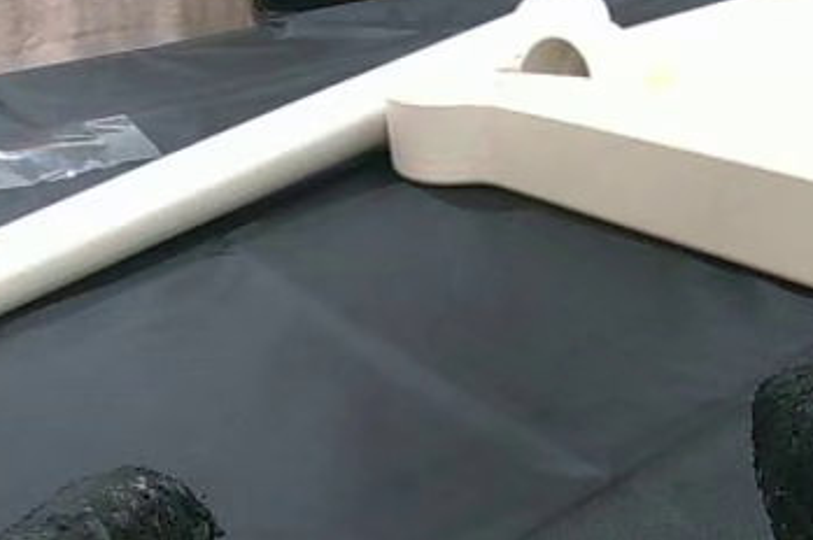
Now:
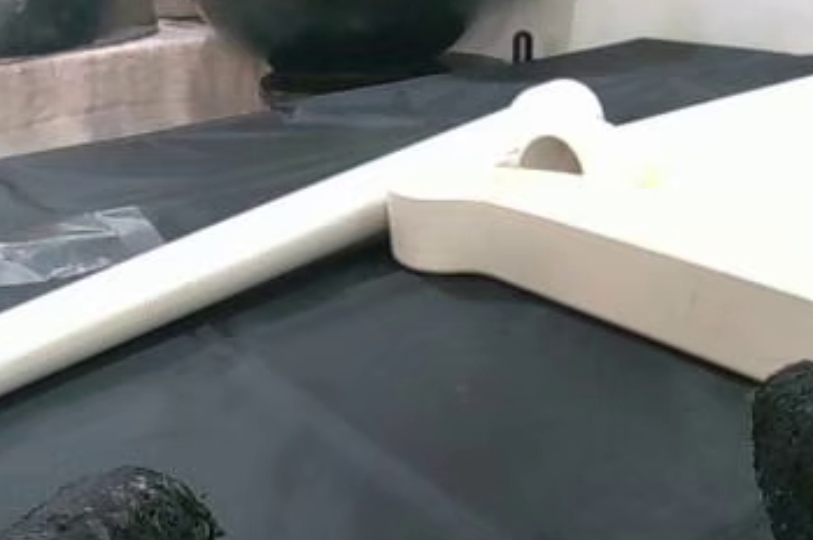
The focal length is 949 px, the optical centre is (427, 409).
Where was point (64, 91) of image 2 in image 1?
[51, 17]
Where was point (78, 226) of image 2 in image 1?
[66, 135]
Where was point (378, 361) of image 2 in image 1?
[372, 257]
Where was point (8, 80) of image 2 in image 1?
out of view
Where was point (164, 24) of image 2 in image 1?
out of view
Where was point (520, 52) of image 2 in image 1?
out of view
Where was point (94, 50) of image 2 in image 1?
out of view
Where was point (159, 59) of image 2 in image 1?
out of view
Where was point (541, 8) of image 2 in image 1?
out of view
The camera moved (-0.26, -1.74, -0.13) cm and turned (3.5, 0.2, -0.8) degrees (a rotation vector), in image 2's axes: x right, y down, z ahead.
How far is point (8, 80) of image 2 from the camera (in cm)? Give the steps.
Match in image 1: out of view, so can't triangulate
Depth by eye ~ 105.5 cm
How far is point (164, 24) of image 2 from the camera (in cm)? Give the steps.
Match in image 1: out of view, so can't triangulate
Depth by eye ~ 122.1 cm
